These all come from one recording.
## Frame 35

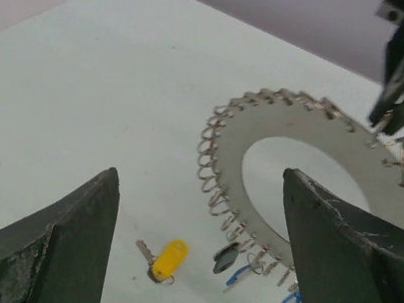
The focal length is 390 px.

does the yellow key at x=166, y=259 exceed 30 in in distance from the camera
no
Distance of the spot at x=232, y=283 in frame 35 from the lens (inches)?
16.2
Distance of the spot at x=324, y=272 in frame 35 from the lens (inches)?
4.2
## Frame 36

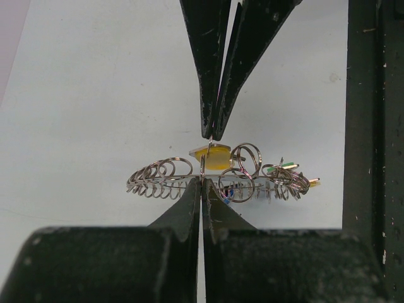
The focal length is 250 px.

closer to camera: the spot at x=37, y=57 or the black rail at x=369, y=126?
black rail at x=369, y=126
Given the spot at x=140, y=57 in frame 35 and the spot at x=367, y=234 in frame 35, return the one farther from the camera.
spot at x=140, y=57 in frame 35
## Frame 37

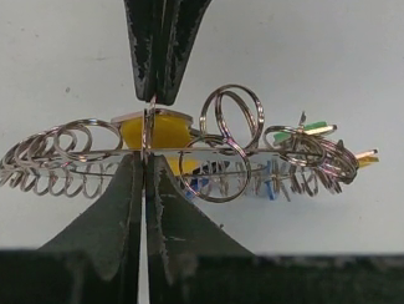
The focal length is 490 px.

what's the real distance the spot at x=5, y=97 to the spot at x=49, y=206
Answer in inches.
3.9
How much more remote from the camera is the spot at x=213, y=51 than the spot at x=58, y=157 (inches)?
7.3
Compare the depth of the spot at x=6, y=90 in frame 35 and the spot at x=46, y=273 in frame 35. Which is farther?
spot at x=6, y=90 in frame 35
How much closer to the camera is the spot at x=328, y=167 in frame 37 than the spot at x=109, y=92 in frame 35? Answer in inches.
15.3
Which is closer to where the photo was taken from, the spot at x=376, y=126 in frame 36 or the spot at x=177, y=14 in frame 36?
spot at x=376, y=126 in frame 36
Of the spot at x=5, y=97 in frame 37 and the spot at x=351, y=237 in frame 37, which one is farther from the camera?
spot at x=5, y=97 in frame 37
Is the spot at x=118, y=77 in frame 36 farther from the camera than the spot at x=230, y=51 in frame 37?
yes
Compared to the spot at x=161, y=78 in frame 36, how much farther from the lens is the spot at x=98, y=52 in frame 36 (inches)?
2.6
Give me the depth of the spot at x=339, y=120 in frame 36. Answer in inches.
12.7
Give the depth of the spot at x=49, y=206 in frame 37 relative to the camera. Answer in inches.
14.5
